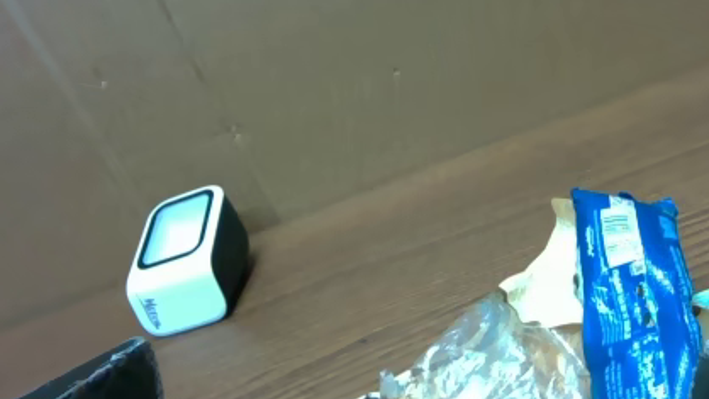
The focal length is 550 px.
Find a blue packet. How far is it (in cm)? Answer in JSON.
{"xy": [640, 325], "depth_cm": 24.5}
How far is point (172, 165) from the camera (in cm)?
63.1
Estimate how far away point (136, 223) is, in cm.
65.3
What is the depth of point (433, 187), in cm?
59.7
